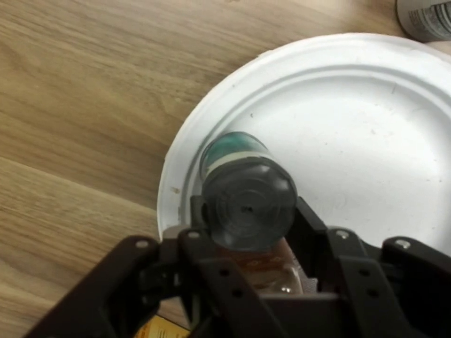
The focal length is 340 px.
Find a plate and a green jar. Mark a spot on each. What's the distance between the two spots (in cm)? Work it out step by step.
Plate: at (381, 141), depth: about 21.7 cm
Green jar: at (246, 193), depth: about 14.9 cm
Difference in the image plane: about 10.0 cm
Depth difference = 21.7 - 14.9 = 6.8 cm
Straight-line distance = sqrt(difference in the image plane^2 + depth difference^2) = sqrt(10.0^2 + 6.8^2) = 12.1 cm
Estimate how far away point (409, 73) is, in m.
0.18
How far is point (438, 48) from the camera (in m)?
0.20
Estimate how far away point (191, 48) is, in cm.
20.7
